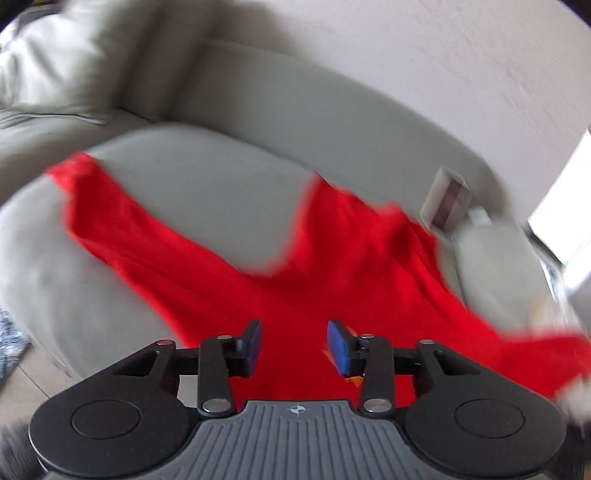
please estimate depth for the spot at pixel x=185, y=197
15.2in
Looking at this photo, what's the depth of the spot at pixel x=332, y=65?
25.2in
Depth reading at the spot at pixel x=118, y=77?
17.9in
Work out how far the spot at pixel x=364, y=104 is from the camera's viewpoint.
23.8in
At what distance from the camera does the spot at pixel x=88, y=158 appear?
13.4in
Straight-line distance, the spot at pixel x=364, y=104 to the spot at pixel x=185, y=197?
19.9in
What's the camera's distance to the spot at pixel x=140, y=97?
21.6in
